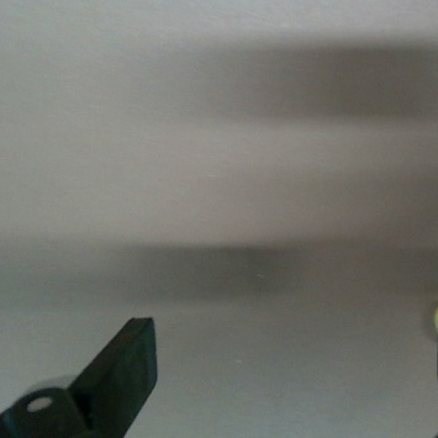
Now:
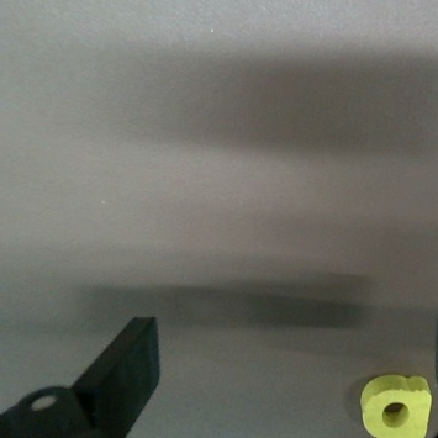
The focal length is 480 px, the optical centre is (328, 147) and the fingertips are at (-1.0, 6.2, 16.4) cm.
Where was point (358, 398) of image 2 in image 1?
[432, 319]
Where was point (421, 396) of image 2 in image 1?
out of view
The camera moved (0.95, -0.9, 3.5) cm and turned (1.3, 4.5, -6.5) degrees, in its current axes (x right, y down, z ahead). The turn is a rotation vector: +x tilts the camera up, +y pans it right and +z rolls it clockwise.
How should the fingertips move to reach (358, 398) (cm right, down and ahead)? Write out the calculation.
In image 1: (432, 319)
Lens distortion: small
Without the rotation = (432, 319) rotated by (-1.3, -4.5, 6.5) degrees = (373, 338)
Disparity in y = 338 - 398 = -60 px
Pixels from centre = 338 - 147 = 191 px
Depth = (focal length * move down - pixels from centre * move ahead) / disparity = (480 * (-0.9) - 191 * 3.5) / (-60) = (-432 - 668.5) / (-60) = -1100.5 / (-60) = 18.3 cm
Right of the camera = (x - centre x) * depth / focal length = (358 - 328) * 18.3 / 480 = 1.1 cm
Down from the camera = (y - centre y) * depth / focal length = (398 - 147) * 18.3 / 480 = 9.6 cm
From the fingertips = (right, down, depth) - fingertips = (1.1, 9.6, 18.3) - (-1.0, 6.2, 16.4) = (2.1, 3.4, 1.9) cm
Between the fingers? no
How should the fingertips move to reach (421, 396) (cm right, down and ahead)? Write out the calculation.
In image 1: out of view, so can't triangulate
Depth by eye ~ 17.2 cm
Right of the camera = (x - centre x) * depth / focal length = (421 - 328) * 17.2 / 480 = 3.3 cm
Down from the camera = (y - centre y) * depth / focal length = (396 - 147) * 17.2 / 480 = 8.9 cm
From the fingertips = (right, down, depth) - fingertips = (3.3, 8.9, 17.2) - (-1.0, 6.2, 16.4) = (4.3, 2.7, 0.8) cm
Between the fingers? no
